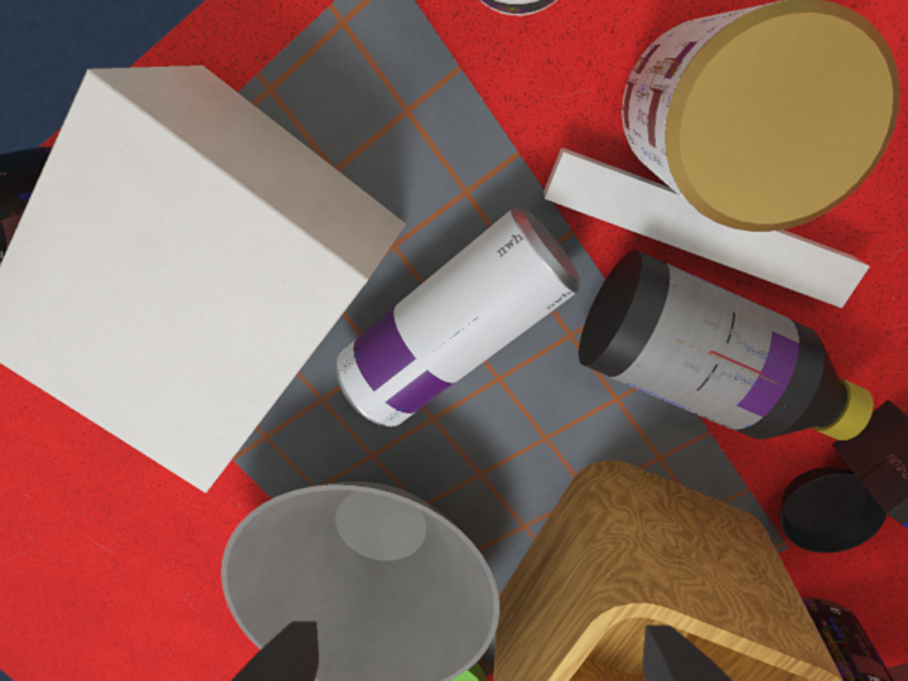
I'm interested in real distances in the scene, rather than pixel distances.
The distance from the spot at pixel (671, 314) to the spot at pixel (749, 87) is 0.11 m.
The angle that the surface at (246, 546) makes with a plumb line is 33 degrees.
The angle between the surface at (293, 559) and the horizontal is 52 degrees.
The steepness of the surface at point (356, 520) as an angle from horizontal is 0 degrees.
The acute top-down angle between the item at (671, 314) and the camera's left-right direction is 23 degrees.
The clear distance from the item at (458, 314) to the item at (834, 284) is 0.01 m.
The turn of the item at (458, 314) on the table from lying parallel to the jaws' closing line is 41 degrees.
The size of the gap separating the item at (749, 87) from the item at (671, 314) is 0.03 m.
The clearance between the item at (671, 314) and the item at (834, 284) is 0.01 m.
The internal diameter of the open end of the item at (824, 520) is 0.06 m.
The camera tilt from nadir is 25 degrees.
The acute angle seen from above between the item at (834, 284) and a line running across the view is 19 degrees.
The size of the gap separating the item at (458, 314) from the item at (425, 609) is 0.03 m.
